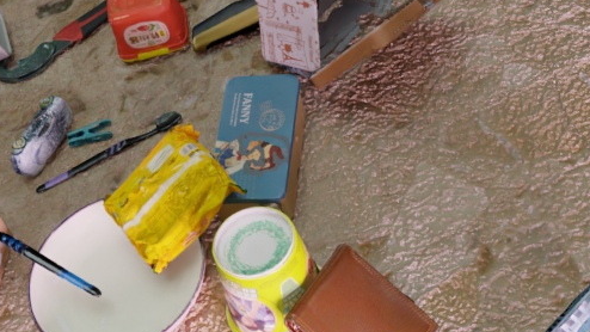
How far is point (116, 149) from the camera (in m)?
1.260
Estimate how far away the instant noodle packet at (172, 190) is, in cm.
112.4
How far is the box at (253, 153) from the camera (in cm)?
119.4
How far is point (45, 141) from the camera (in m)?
1.263
